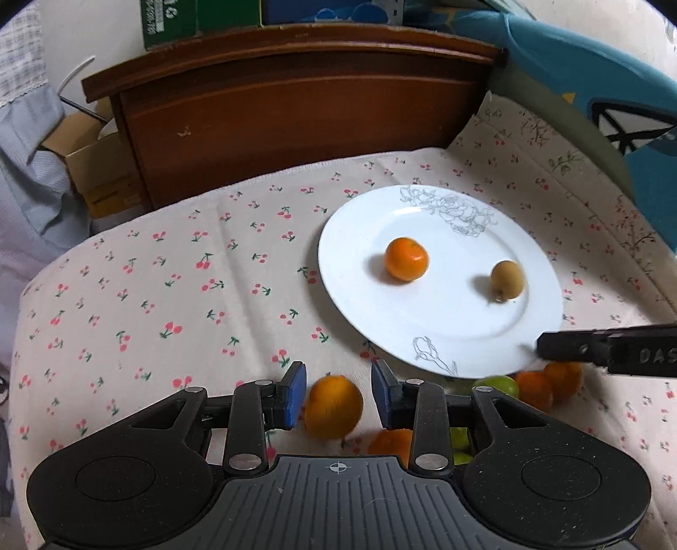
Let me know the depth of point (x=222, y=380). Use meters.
0.180 m
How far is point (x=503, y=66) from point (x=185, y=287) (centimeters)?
45.4 cm
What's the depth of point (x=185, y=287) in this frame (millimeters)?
228 mm
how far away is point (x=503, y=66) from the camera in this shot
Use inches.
12.4 in
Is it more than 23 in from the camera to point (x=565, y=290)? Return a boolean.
false
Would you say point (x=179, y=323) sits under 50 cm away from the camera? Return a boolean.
true
